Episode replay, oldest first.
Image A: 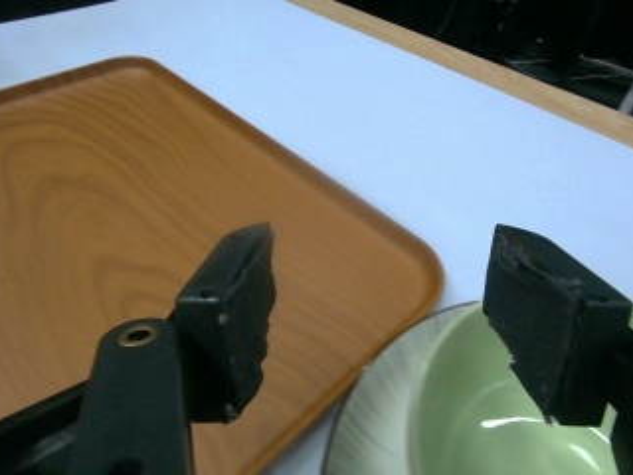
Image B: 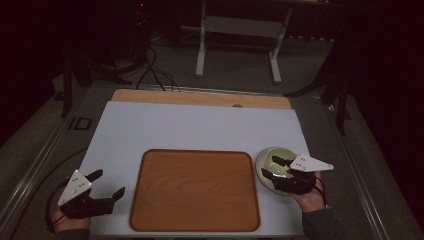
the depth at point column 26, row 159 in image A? 32.2 cm
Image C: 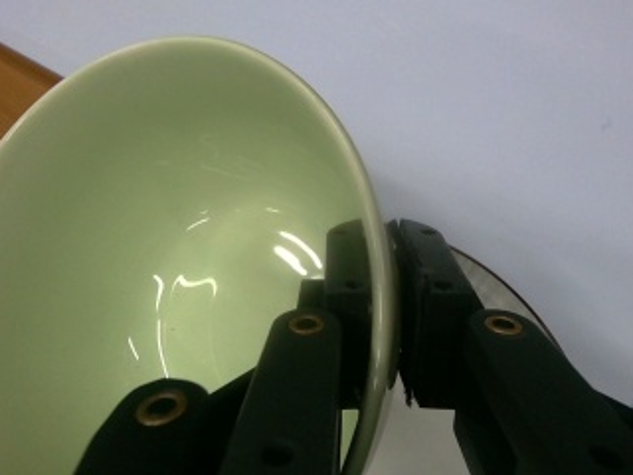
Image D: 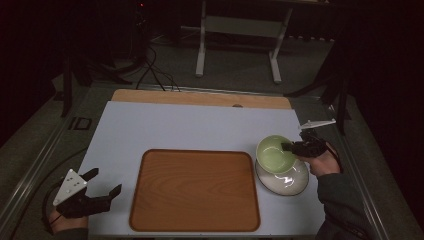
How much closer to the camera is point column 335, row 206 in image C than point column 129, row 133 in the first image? 20.6 cm
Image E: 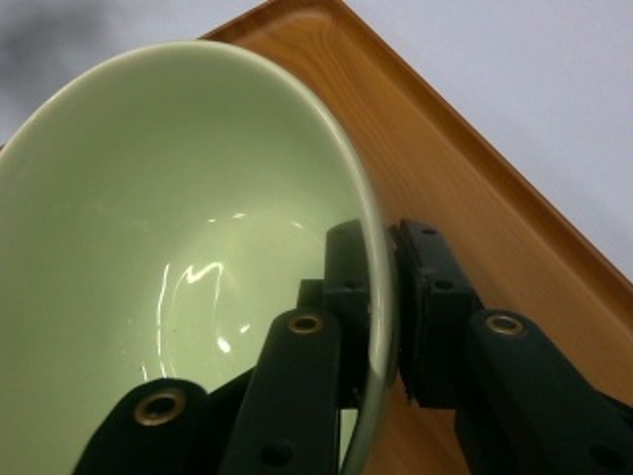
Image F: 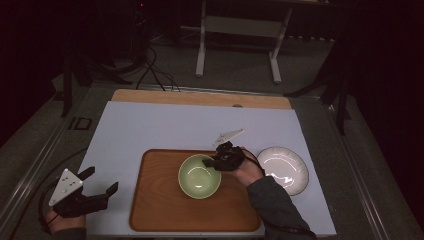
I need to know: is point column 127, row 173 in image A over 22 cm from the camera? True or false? True
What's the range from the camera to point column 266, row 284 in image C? 16.9 cm
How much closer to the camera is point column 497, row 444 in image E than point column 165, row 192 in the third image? 11.2 cm
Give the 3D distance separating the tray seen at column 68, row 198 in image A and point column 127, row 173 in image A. 4.1 cm
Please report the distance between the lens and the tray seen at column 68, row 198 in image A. 29.1 cm
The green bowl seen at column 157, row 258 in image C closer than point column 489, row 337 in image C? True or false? False
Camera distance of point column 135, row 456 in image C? 5.1 cm
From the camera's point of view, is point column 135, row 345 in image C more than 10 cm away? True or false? True
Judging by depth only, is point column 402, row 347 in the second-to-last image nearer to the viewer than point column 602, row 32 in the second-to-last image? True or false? True
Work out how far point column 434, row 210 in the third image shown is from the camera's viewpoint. 21.9 cm
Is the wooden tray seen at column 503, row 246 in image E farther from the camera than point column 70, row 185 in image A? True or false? False
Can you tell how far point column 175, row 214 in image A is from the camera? 28.1 cm
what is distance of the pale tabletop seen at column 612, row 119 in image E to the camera 19.7 cm
